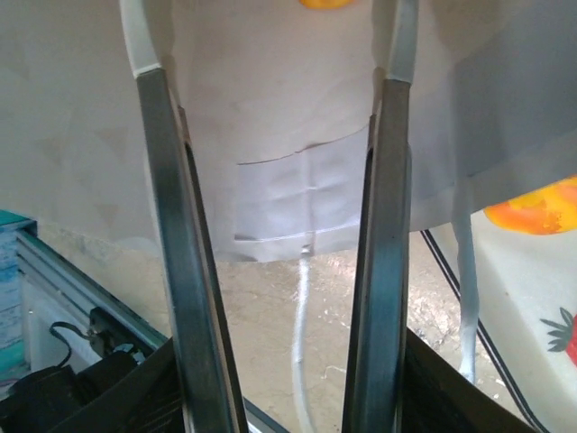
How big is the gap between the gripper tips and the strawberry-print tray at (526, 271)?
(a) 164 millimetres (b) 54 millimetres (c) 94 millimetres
a

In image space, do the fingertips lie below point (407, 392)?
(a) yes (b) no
b

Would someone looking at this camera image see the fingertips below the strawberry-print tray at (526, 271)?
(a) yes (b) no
a

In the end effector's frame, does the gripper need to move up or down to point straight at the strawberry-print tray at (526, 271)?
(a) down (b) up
a

